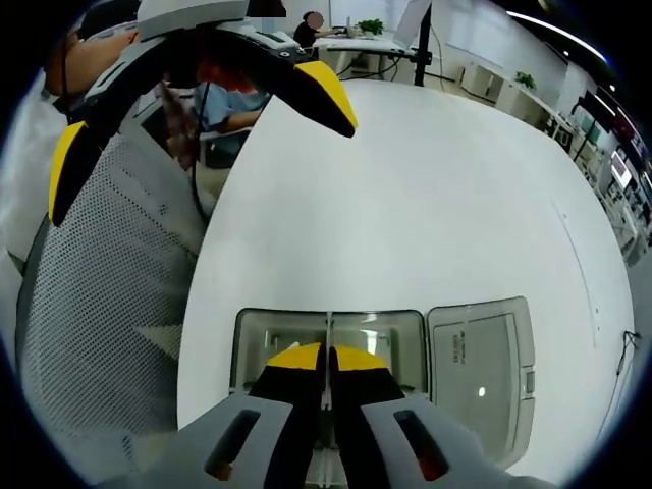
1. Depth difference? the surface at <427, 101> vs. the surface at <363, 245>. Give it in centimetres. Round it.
20 centimetres.
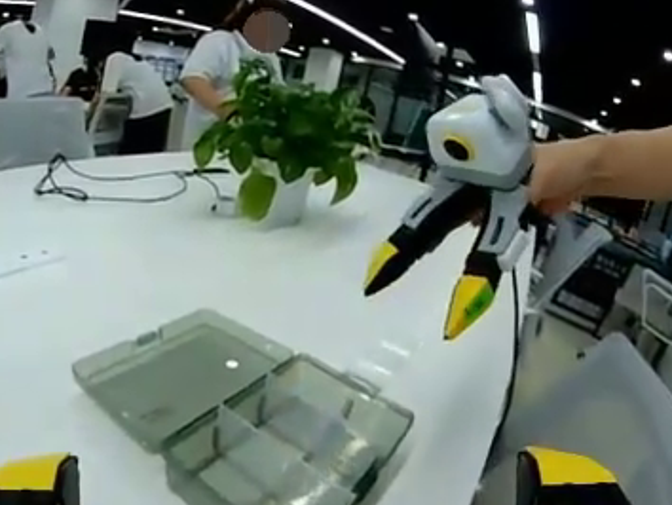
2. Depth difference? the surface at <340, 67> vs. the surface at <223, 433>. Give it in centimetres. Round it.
484 centimetres.
